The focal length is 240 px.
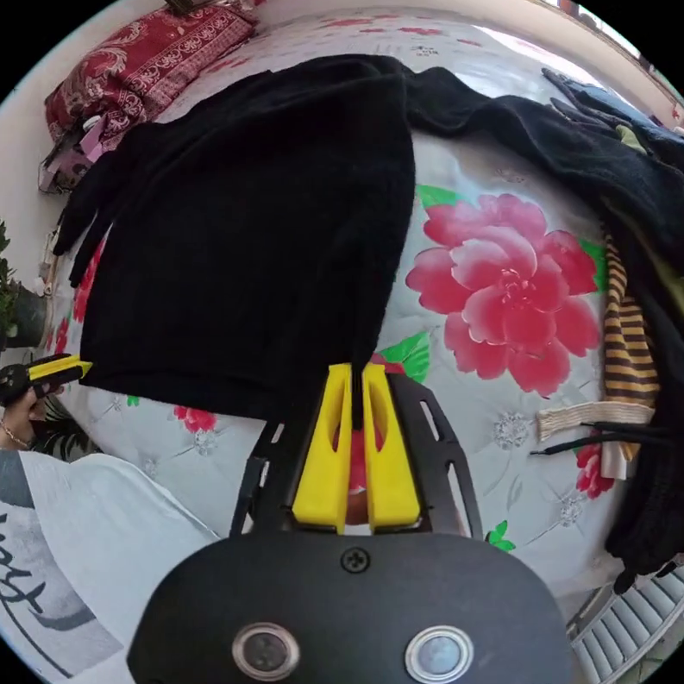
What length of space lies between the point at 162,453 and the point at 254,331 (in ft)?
0.659

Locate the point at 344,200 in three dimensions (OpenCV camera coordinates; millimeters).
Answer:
(2, -141, 222)

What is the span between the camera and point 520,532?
0.138 m

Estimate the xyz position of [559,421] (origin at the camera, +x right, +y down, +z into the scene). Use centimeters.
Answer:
(19.2, 6.2, 15.3)

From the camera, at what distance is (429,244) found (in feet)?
0.681

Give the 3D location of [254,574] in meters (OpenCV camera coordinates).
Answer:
(-0.020, 0.050, 0.035)

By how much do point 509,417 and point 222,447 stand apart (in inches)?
10.79

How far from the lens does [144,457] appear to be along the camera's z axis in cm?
23.8

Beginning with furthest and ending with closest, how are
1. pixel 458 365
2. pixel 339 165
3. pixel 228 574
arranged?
pixel 339 165, pixel 458 365, pixel 228 574

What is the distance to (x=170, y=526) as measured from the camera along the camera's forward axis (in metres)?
0.209

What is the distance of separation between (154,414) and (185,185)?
31.9 centimetres

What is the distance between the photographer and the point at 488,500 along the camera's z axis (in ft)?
0.509

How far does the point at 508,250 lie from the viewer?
19.1 cm

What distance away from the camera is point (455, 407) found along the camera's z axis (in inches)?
7.03

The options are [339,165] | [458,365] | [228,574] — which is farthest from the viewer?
[339,165]

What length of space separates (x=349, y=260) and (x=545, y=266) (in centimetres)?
19.0

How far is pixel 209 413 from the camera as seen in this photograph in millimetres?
227

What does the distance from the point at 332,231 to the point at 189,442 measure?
268 mm

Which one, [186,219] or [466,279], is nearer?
[466,279]

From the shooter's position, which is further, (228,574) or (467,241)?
(467,241)

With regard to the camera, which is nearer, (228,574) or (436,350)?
(228,574)

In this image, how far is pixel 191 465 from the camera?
220 millimetres

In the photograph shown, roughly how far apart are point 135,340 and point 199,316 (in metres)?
0.124
